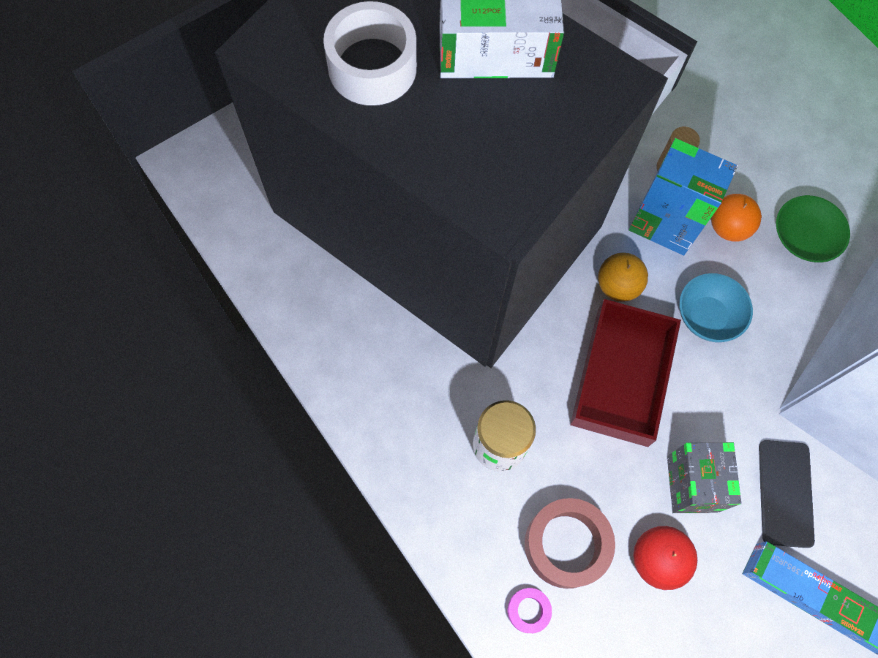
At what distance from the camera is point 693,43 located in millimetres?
1124

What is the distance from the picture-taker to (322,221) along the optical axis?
1170mm

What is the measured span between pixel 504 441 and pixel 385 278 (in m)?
0.29

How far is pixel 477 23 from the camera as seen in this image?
87.3 centimetres

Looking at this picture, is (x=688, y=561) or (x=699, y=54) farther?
(x=699, y=54)

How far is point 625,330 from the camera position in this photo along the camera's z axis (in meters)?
1.24

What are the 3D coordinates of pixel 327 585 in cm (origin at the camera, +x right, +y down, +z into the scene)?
(-24.7, 57.0, 190.3)

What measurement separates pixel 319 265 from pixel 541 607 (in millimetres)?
571

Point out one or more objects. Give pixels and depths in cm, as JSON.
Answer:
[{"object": "can", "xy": [503, 435], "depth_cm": 107.7}, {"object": "box", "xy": [500, 38], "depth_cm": 87.7}]

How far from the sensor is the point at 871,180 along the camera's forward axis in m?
1.33

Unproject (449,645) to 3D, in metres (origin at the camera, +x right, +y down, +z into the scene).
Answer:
(0.023, 0.688, 1.867)

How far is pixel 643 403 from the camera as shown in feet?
3.95

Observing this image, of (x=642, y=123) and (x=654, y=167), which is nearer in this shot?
(x=642, y=123)

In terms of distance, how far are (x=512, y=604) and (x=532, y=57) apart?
66.8 centimetres

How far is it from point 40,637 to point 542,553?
1311mm

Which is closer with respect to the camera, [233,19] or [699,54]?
[233,19]

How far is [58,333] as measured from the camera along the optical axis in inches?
82.00

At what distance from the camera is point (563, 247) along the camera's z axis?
1.07 meters
